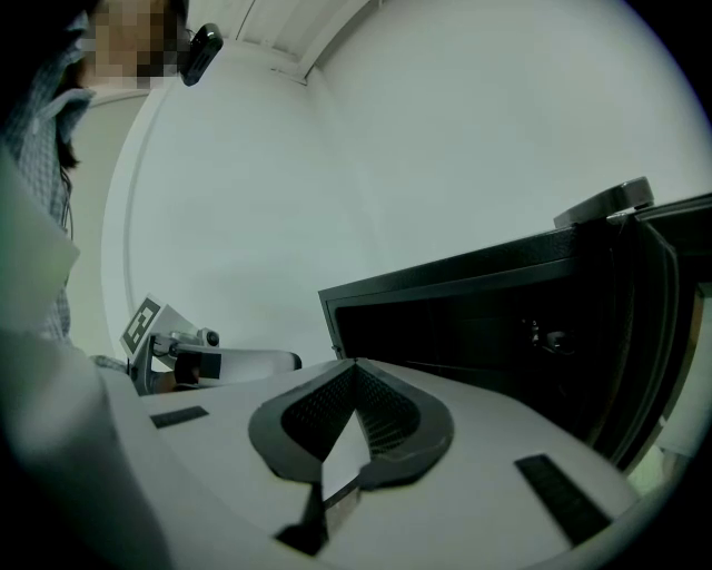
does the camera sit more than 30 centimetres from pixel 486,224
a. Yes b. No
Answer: a. Yes
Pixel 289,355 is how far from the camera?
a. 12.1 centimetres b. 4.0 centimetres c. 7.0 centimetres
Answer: a. 12.1 centimetres
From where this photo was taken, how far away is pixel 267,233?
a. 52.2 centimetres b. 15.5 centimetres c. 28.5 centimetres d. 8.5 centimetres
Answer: a. 52.2 centimetres
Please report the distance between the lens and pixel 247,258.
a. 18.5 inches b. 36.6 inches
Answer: a. 18.5 inches
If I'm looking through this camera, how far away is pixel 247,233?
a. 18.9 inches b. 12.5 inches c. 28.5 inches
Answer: a. 18.9 inches
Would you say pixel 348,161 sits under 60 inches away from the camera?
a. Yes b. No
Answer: a. Yes
